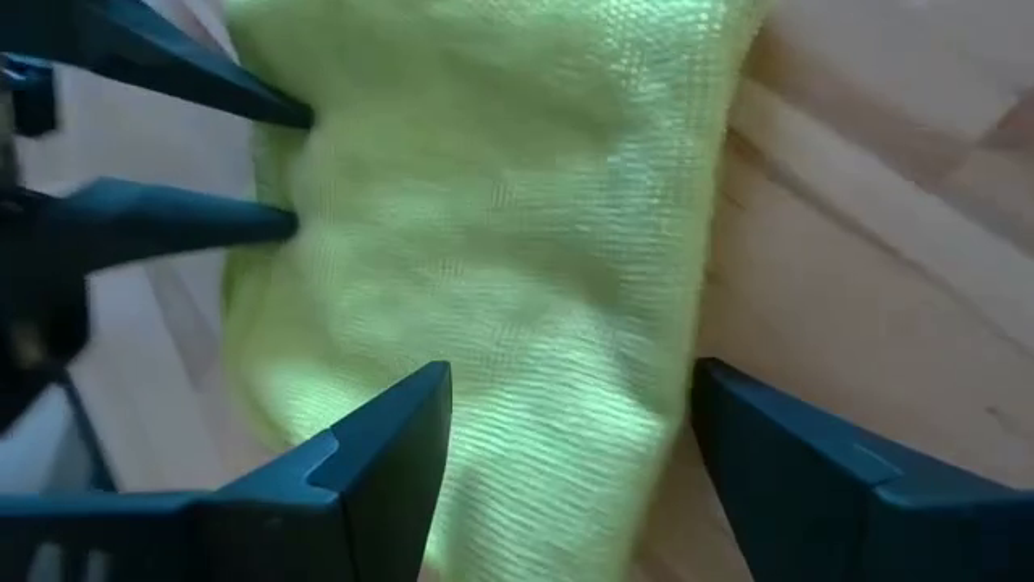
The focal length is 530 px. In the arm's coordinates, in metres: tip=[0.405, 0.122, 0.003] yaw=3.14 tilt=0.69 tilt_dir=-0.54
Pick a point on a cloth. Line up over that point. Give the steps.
Cloth: pixel (483, 243)
Where the gripper would land: (586, 378)
Offset right in the picture ≈ -0.028 m
Offset up in the picture ≈ 0.030 m
Picture right, in the arm's axes = (cos(yaw), sin(yaw)) = (cos(3.14), sin(3.14)) = (-1.000, 0.002)
Picture up, in the arm's axes = (-sin(yaw), cos(yaw)) = (-0.002, -1.000)
Move = offset right * picture right + offset up * picture up = -0.028 * (-1.000, 0.002) + 0.030 * (-0.002, -1.000) = (0.028, -0.030) m
Goal = tip + move = (0.405, 0.122) + (0.028, -0.030) = (0.433, 0.092) m
Length of the move = sqrt(0.028^2 + (-0.030)^2) = 0.041 m
Lined up before moving (within 0.02 m)? 0.041 >= 0.02, so no
